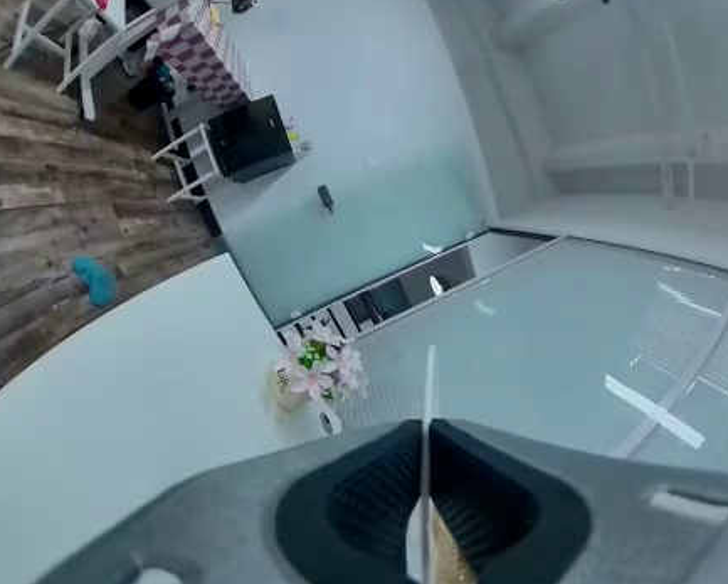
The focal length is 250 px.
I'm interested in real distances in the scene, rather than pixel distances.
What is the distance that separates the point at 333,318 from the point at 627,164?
304.4cm

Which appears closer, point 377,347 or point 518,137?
point 377,347

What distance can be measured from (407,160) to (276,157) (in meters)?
1.062

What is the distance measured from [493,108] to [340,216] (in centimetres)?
188.2

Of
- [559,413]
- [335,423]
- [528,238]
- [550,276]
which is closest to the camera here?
[559,413]

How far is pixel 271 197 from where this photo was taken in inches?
80.42

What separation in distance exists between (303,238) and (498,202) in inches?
75.20

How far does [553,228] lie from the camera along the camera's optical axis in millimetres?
1548

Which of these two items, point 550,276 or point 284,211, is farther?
point 284,211

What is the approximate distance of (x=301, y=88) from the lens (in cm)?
180.6

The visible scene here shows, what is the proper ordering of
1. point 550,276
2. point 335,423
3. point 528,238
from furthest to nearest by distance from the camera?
point 528,238, point 550,276, point 335,423

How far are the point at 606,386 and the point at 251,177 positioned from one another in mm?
2399

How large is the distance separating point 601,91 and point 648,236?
1.626 meters

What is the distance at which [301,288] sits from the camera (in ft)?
7.404

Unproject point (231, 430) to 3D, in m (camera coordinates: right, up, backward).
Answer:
(-0.214, -0.209, -0.361)

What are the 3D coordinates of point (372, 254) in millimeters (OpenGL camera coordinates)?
(68, 324, -2224)

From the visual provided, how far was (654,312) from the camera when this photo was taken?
0.527 meters

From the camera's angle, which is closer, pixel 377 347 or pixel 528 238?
pixel 377 347

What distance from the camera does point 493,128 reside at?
205.5cm

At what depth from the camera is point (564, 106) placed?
173.8 cm

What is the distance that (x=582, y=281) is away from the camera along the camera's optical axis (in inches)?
35.10

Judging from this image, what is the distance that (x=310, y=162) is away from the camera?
1989 mm

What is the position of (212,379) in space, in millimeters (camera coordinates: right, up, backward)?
(-248, -137, -386)
